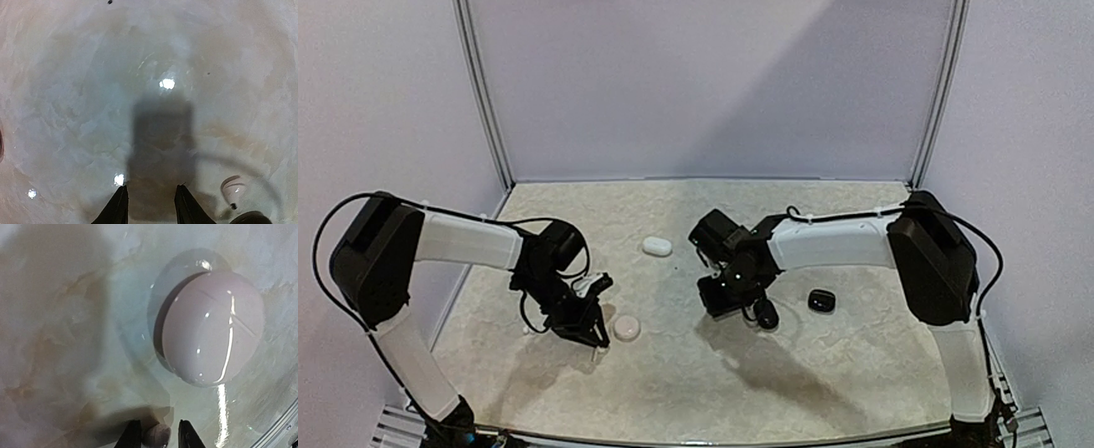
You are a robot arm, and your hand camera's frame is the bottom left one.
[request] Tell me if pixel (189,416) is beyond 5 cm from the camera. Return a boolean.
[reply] True
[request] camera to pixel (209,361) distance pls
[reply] 7.1 cm.
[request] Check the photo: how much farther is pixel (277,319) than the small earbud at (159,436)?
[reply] 2.9 cm.
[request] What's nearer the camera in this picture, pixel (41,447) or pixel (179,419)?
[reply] Pixel (41,447).
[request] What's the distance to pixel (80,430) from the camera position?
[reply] 8.3 cm.
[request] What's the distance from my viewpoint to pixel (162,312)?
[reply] 7.8 cm.
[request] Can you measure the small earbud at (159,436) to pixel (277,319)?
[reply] 10.9 cm.
